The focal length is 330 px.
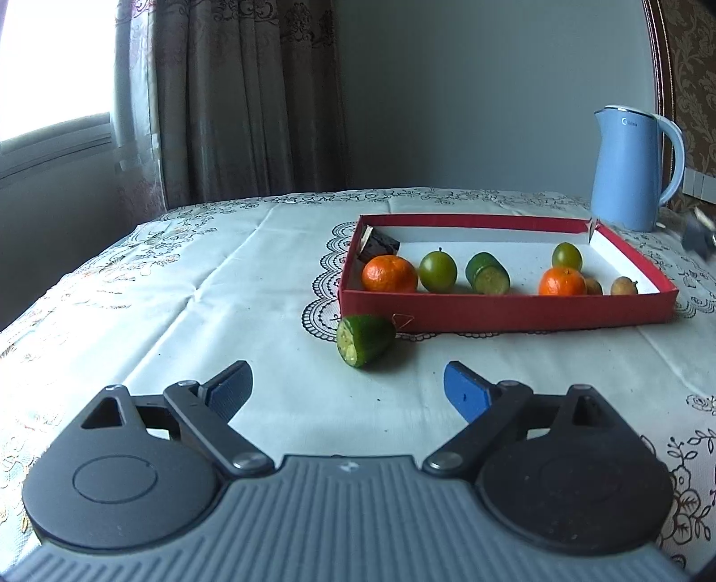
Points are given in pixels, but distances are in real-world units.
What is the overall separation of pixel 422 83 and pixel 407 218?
3.295 ft

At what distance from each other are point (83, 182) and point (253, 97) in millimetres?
529

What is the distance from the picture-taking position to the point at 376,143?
1.265 metres

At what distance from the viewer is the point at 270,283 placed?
318mm

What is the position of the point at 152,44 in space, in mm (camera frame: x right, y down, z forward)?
(-454, -554, 522)

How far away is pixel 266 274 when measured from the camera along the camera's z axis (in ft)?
1.110

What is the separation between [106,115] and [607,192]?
1.162 m

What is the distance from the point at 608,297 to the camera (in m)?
0.196

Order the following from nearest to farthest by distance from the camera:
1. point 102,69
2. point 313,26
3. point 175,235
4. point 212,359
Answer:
point 212,359 → point 175,235 → point 102,69 → point 313,26

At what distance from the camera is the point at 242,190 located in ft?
2.907

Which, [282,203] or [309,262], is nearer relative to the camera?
[309,262]

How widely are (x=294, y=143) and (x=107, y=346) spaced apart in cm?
108.8

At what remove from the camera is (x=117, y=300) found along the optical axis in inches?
11.89

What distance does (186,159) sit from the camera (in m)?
0.708

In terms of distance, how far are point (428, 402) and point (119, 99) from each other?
90.7 centimetres

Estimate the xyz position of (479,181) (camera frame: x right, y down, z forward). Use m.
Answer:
(0.502, -0.392, 1.168)

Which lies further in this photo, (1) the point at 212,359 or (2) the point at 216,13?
(2) the point at 216,13

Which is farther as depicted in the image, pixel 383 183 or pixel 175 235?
pixel 383 183

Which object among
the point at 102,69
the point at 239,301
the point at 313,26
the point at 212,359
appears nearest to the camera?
the point at 212,359

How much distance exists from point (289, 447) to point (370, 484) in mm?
113

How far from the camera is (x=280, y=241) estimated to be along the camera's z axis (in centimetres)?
42.2

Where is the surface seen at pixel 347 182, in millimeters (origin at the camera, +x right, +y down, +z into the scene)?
(-4, -436, 1390)

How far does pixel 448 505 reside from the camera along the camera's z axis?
1.86 inches
